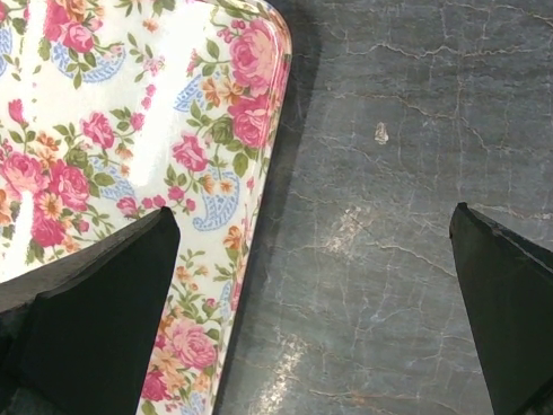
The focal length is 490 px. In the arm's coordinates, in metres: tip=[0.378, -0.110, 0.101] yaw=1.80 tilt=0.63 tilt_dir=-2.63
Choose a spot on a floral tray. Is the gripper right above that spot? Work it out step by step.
Floral tray: pixel (68, 107)
Spot straight below the gripper: (353, 146)
Gap right in the image ≈ -0.155 m
Gap up in the image ≈ 0.015 m
Image right, in the arm's axes = (cos(yaw), sin(yaw)) = (cos(1.80), sin(1.80)) = (-0.227, 0.974)
Image up, in the arm's axes = (-sin(yaw), cos(yaw)) = (-0.974, -0.227)
Move = gap right × image right + gap up × image up = -0.155 × (-0.227, 0.974) + 0.015 × (-0.974, -0.227) = (0.021, -0.154) m
Goal = tip + move = (0.378, -0.110) + (0.021, -0.154) = (0.399, -0.264) m
Length of the move = √(0.021² + (-0.154)²) = 0.155 m
Lined up (within 0.02 m)? 0.155 ≥ 0.02, so no
